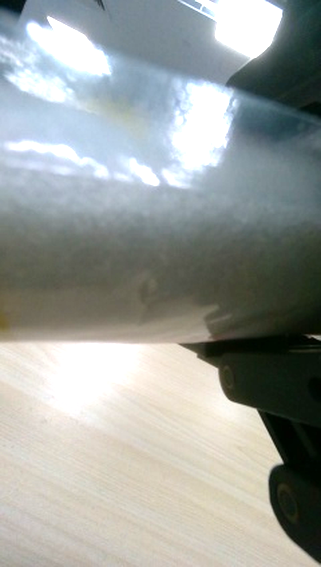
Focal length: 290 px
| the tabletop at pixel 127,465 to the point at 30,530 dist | 75 mm |
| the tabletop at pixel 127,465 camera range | 206 mm |
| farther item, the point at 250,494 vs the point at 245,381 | the point at 250,494 |
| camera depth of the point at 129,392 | 293 mm |
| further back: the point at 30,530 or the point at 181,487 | the point at 181,487 |
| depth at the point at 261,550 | 194 mm |
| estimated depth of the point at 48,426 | 207 mm |
